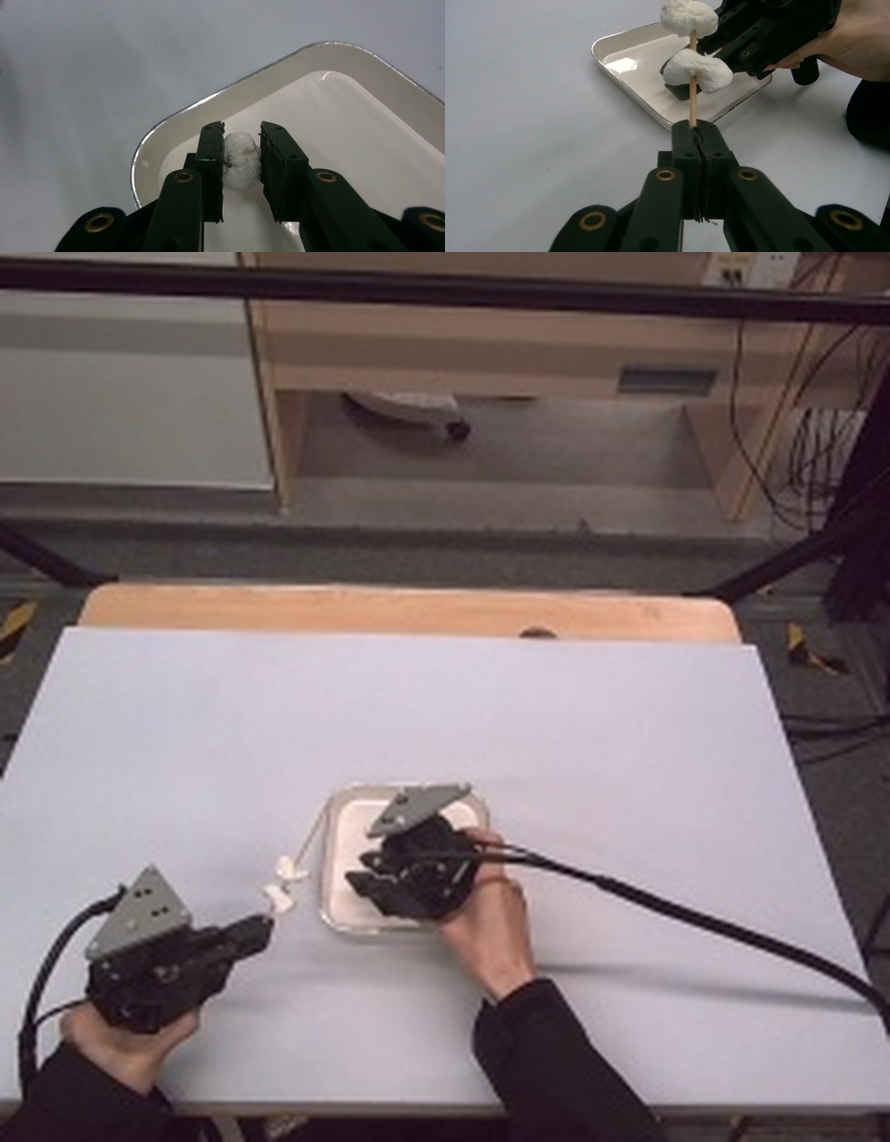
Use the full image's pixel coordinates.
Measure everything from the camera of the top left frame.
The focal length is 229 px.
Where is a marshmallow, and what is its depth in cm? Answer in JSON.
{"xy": [242, 161], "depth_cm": 8.5}
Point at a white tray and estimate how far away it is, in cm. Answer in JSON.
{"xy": [158, 138], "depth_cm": 11.6}
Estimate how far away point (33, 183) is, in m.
0.124
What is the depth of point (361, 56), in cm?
13.1
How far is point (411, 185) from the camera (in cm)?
10.9
